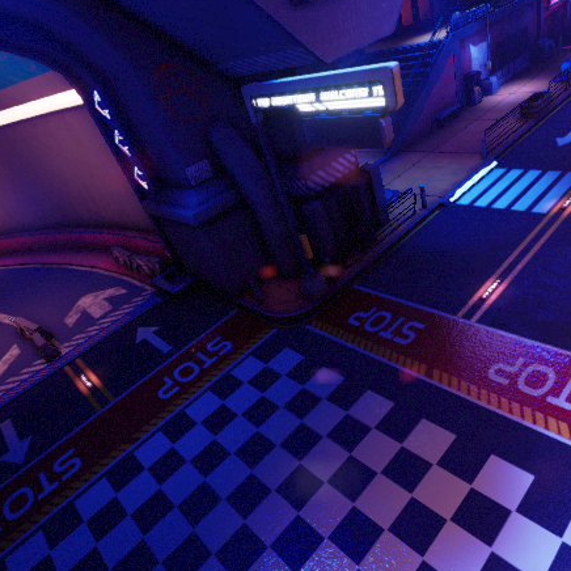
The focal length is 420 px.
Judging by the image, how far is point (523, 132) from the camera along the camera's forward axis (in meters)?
22.4

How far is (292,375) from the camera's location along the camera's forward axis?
42.5ft

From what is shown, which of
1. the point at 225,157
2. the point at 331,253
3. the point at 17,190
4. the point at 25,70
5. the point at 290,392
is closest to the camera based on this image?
the point at 290,392

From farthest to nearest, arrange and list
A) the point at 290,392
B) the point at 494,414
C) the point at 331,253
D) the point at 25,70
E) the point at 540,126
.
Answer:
1. the point at 540,126
2. the point at 25,70
3. the point at 331,253
4. the point at 290,392
5. the point at 494,414

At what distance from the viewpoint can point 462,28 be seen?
2702 centimetres

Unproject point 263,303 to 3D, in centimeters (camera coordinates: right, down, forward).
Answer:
(-77, 74, 1656)

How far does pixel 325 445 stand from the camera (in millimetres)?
10397

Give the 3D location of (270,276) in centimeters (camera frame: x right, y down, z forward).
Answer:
(-55, -31, 1811)

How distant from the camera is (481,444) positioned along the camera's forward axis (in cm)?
896

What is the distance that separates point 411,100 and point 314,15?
1692 centimetres

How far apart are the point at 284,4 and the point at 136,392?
1240 centimetres

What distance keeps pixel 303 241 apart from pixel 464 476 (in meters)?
8.90

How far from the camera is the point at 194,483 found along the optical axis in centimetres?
1083

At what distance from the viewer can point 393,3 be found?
13.1 metres

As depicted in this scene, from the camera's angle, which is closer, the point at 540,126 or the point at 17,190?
the point at 540,126

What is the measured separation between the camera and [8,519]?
12008 millimetres

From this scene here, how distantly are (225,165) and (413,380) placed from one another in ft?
33.3

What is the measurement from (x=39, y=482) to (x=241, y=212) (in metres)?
11.0

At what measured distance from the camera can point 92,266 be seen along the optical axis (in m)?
26.0

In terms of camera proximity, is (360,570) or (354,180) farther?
(354,180)

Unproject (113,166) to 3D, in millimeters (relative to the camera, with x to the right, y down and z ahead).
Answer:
(-8224, -5665, 21909)

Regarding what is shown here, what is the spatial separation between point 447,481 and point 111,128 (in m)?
17.4

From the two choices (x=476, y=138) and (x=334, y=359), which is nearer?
(x=334, y=359)
